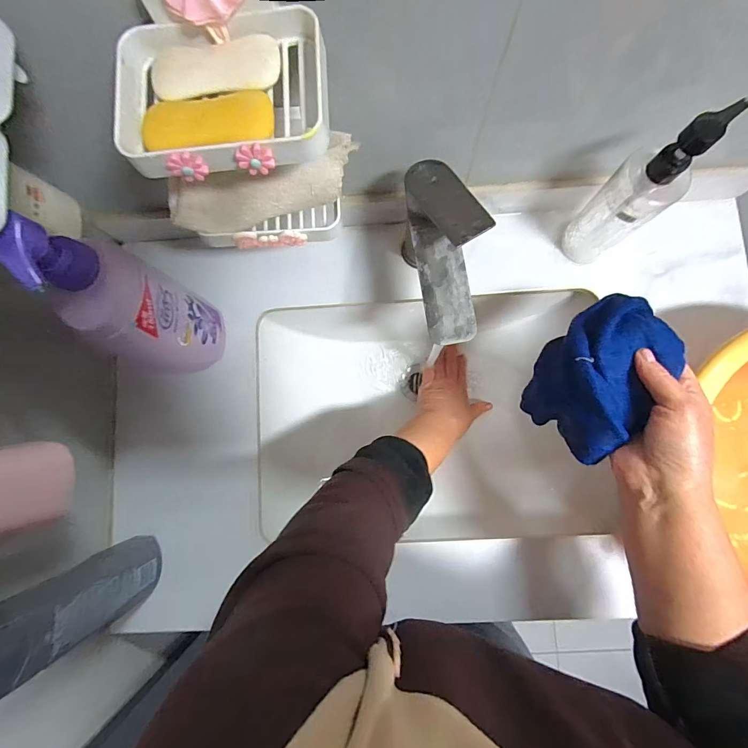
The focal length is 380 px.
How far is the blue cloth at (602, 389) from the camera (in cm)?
36.1
